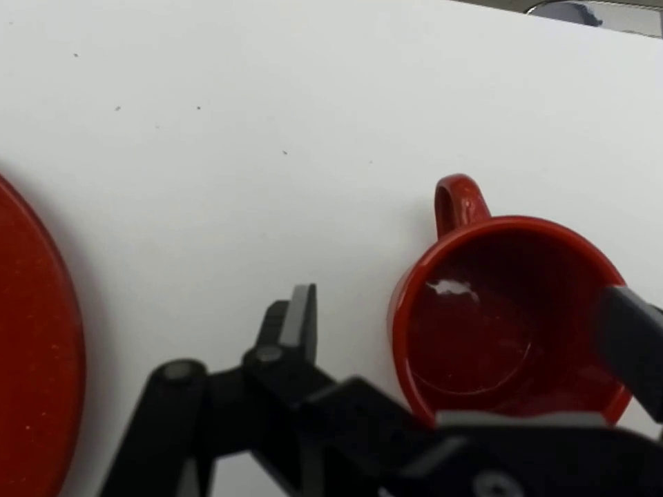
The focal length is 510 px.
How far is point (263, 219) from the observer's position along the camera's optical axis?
27.0 cm

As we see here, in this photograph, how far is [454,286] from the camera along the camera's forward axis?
0.859ft

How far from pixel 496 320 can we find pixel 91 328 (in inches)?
8.23

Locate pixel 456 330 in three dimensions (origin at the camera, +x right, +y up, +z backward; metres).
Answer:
(0.065, -0.043, -0.260)

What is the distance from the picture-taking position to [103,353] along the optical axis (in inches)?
10.48

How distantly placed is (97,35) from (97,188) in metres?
0.08

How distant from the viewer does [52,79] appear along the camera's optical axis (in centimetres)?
27.8

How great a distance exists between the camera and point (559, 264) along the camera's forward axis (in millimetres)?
208

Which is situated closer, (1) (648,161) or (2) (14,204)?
(2) (14,204)

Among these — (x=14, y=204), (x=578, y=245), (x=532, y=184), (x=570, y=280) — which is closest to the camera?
(x=578, y=245)

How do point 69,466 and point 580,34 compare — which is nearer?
point 69,466

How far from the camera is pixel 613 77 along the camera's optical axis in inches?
10.78

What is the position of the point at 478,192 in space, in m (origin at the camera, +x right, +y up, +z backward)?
(0.061, 0.023, -0.206)

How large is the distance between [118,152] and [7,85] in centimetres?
6.9

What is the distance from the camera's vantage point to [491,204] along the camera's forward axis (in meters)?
0.27

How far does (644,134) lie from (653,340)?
0.634ft

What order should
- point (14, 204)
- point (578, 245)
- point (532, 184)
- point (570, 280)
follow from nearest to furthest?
point (578, 245)
point (570, 280)
point (14, 204)
point (532, 184)

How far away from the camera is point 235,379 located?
117 mm

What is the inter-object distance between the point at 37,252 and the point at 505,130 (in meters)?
0.24

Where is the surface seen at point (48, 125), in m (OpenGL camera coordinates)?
(-0.149, 0.065, -0.276)

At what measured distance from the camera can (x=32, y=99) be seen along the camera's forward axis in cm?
27.7

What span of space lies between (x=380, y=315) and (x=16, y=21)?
0.25m

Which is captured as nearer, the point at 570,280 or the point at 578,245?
the point at 578,245
